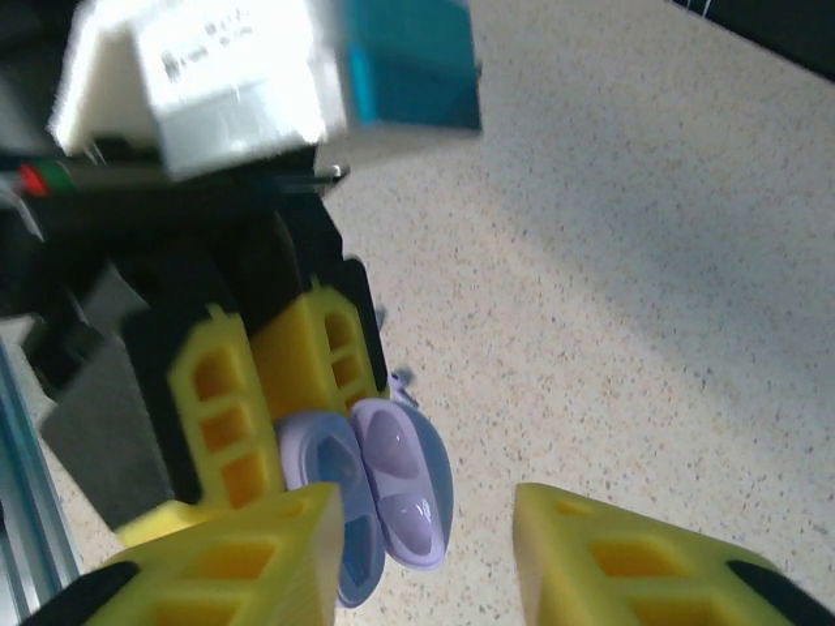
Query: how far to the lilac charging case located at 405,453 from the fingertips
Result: 3.1 cm
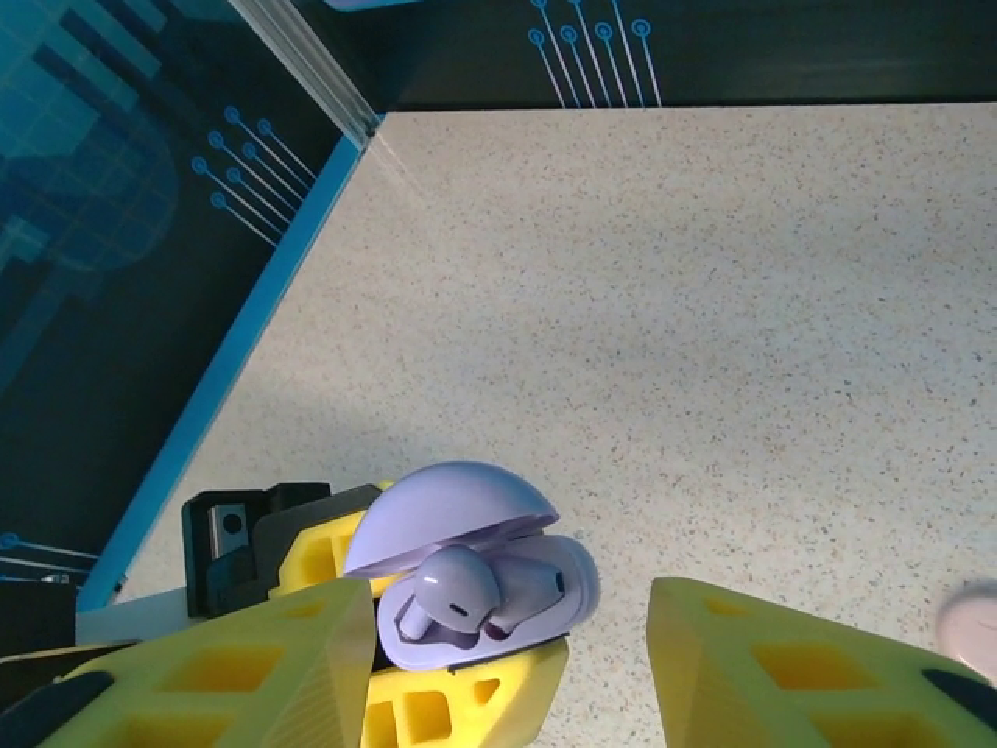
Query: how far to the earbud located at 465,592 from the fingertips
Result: 2.3 cm
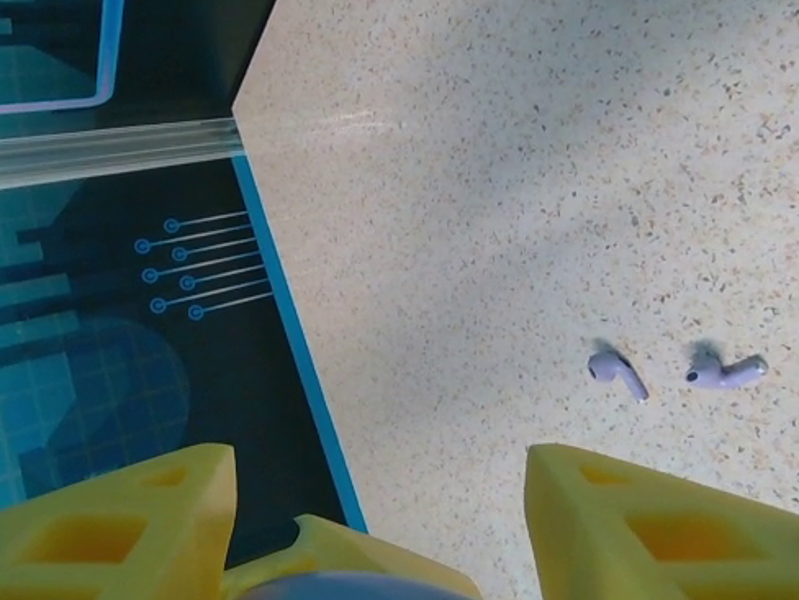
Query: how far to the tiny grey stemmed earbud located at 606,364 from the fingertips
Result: 26.8 cm
